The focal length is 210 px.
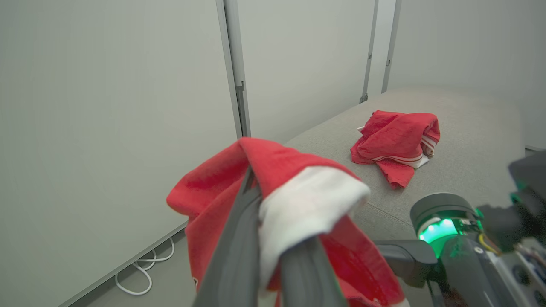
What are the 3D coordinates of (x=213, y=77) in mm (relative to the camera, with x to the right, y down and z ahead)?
(-193, -223, 662)

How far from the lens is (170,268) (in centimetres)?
66.7

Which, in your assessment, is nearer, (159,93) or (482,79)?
(159,93)

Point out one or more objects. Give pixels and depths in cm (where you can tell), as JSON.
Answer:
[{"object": "cloth", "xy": [277, 171]}, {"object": "grey seat", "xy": [469, 140], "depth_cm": 53.8}]

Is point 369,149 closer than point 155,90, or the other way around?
point 369,149

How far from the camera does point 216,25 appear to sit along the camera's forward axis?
62.1cm

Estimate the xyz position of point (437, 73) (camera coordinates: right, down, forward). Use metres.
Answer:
(0.911, -0.410, 1.131)

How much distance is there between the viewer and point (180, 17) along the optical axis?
1.777 feet

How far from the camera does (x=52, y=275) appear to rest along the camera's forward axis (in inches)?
18.85

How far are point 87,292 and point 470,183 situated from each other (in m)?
0.987

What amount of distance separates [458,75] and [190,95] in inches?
51.70

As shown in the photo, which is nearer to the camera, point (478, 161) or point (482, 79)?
point (478, 161)

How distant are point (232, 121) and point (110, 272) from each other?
0.596 metres

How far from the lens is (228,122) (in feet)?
2.485

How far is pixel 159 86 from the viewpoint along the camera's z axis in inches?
21.83

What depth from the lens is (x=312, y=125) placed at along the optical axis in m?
1.175

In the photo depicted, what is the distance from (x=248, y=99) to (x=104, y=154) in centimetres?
47.9

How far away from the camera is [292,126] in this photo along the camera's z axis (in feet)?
3.446
